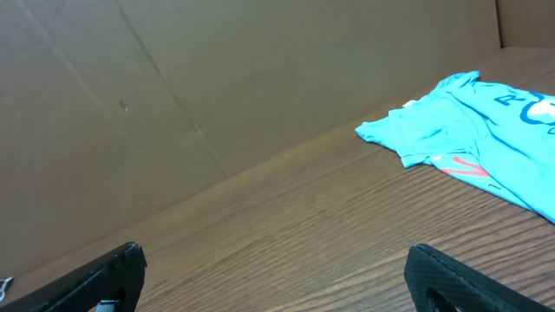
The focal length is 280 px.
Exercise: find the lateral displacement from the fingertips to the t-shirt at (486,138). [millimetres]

right 283

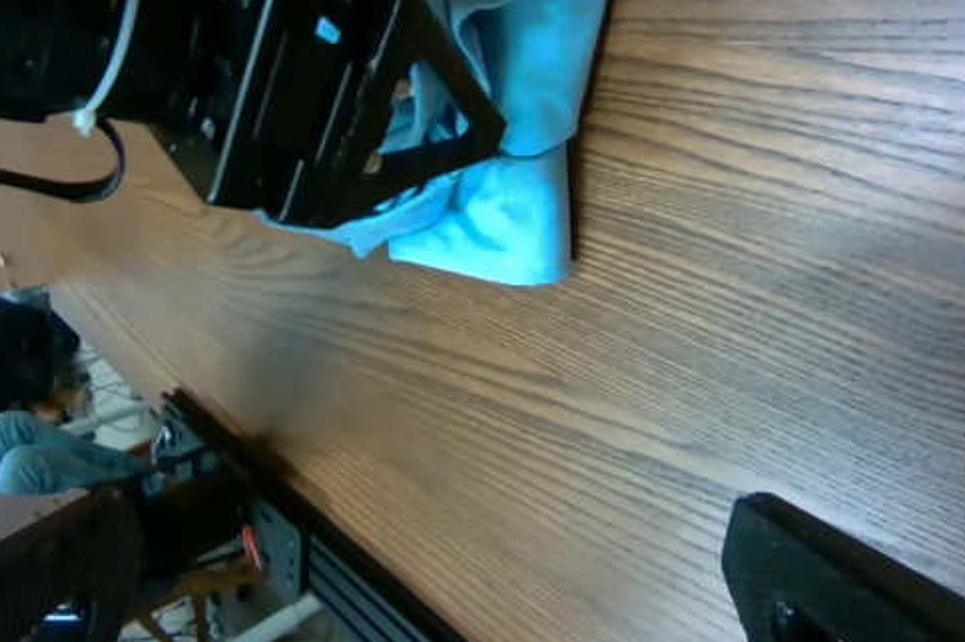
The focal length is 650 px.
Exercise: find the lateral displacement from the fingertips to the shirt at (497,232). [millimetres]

right 29

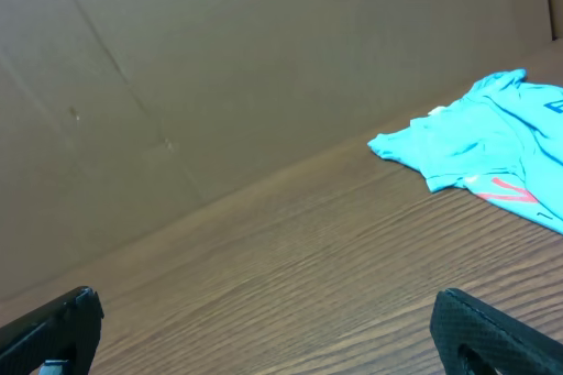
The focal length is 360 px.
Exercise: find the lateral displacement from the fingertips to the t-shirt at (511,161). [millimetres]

right 264

